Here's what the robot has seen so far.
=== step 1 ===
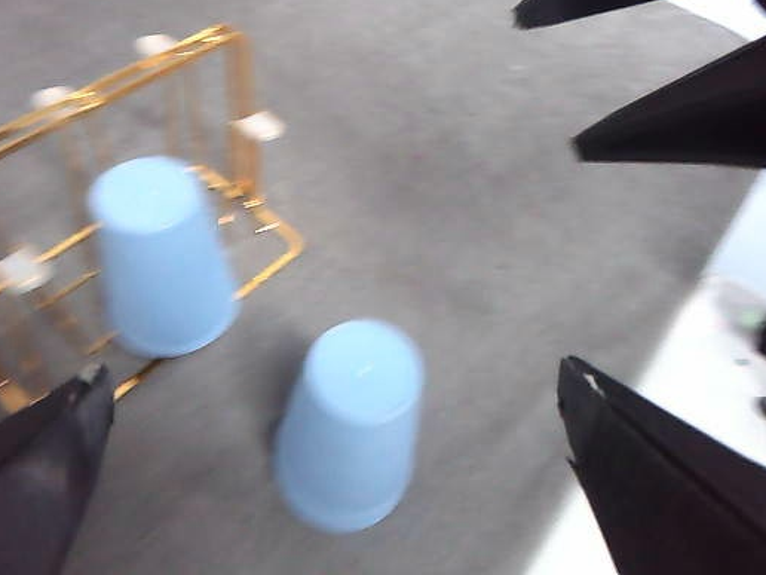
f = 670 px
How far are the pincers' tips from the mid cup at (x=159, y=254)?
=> Around 25.9 centimeters, I'd say.
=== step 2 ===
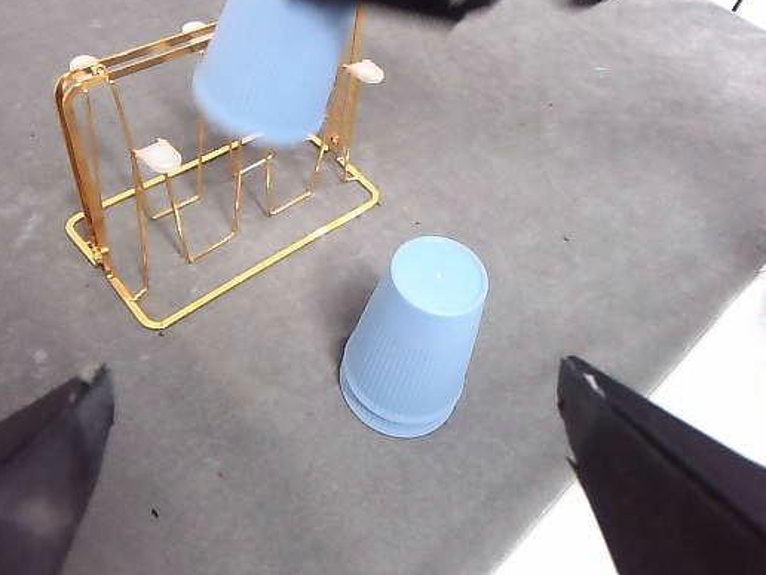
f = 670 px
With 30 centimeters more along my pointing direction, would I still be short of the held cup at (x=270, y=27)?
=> No
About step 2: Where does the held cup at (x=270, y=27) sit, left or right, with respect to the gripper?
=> Left.
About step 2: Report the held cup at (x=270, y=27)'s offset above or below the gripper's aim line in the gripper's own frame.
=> Move 4.5 centimeters up.
